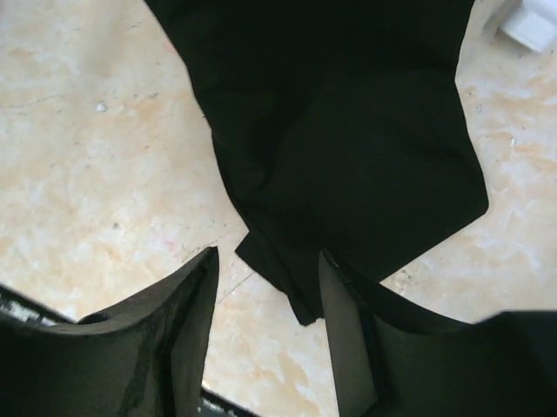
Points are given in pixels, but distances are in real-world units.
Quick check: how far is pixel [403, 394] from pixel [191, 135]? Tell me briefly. Roughly 223 millimetres in a straight line.
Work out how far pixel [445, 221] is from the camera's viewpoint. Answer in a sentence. It's about 214 millimetres away.
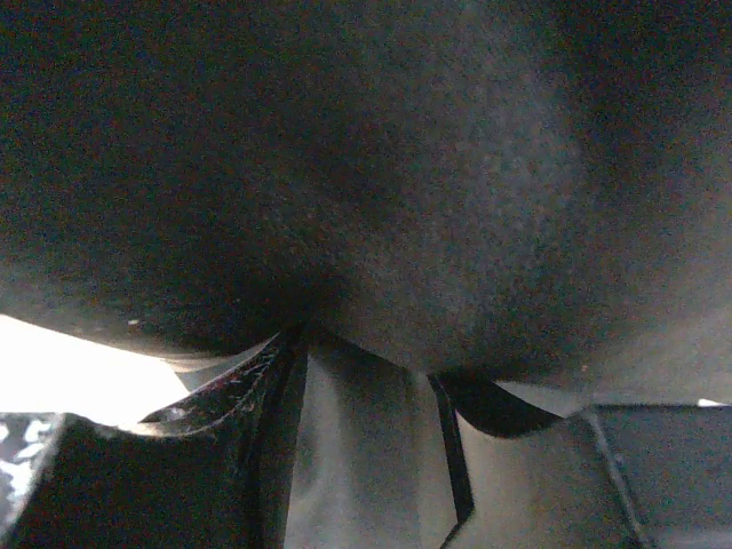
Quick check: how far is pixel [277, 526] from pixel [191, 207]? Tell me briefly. Roughly 74 millimetres in a straight line.
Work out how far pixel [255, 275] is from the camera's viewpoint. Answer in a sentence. It's about 110 millimetres away.
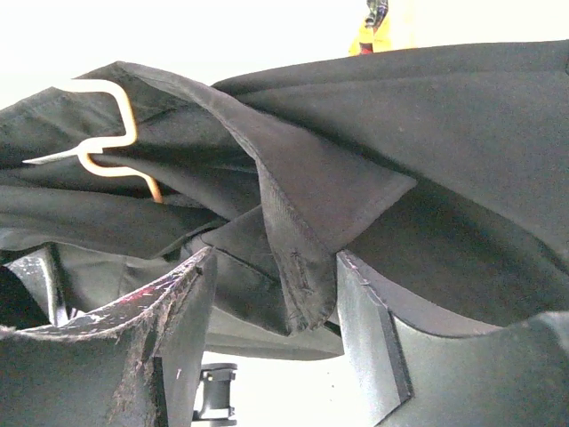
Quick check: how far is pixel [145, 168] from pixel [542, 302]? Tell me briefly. Roughly 215 millimetres in a straight line.
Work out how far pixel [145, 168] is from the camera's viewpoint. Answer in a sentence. It's about 178 millimetres away.
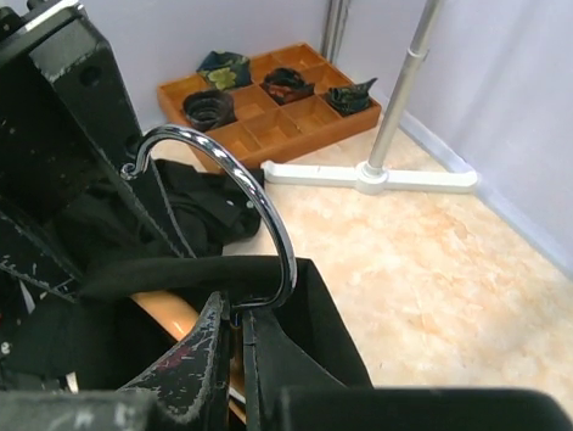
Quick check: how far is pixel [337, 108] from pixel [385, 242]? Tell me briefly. Roughly 285 millimetres in a straight line.
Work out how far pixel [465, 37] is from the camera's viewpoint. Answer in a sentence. It's about 810 millimetres away.
